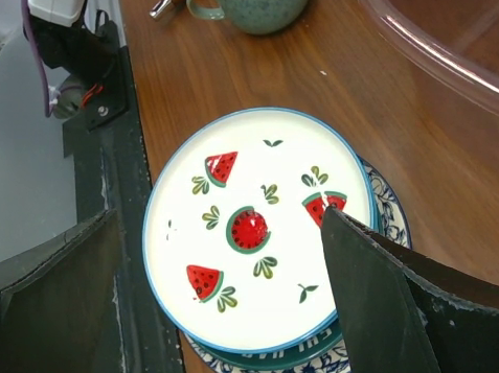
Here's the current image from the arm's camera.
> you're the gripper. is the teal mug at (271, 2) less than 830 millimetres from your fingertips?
Yes.
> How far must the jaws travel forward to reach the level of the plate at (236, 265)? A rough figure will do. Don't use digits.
Seventy-five millimetres.
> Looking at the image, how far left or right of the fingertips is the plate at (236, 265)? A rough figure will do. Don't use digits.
Right by thirteen millimetres.
